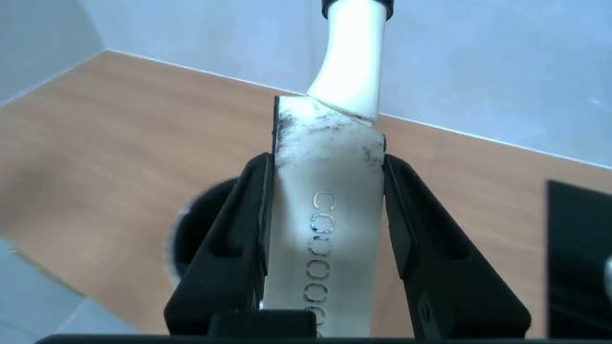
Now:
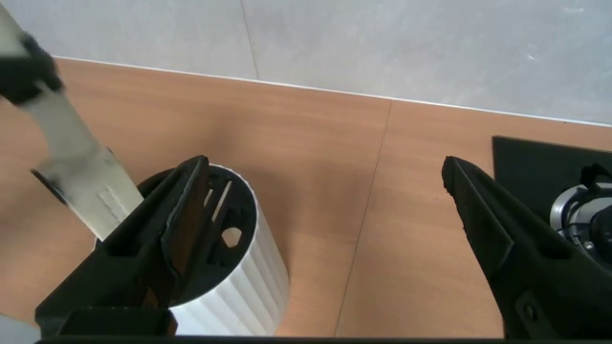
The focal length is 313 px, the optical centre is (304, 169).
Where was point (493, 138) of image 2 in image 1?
[549, 182]
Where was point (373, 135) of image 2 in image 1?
[421, 163]
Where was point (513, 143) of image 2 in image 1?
[570, 191]
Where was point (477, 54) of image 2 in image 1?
[540, 96]
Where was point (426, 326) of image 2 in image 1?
out of view
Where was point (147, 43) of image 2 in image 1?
[213, 50]
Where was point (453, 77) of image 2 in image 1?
[511, 116]
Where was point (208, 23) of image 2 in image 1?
[274, 38]
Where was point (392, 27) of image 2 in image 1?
[454, 60]
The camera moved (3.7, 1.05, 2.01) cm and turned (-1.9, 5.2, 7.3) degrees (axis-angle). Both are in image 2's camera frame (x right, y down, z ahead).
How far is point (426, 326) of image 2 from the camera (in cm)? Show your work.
In image 1: out of view, so can't triangulate
Depth by eye: about 40.7 cm
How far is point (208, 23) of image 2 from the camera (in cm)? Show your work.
In image 1: (274, 38)
Lens distortion: small
Corrected for the turn = (274, 38) rotated by (1.9, -5.2, -7.3) degrees = (227, 30)
Parallax in x = 227 - 208 = 19 px
Pixels from centre = 227 - 304 = -77 px
Depth = (focal length * move right - pixels from centre * move ahead) / parallax = (313 * 3.7 - (-77) * 2.01) / 19 = (1158.1 - (-154.77)) / 19 = 1312.87 / 19 = 69.1 cm
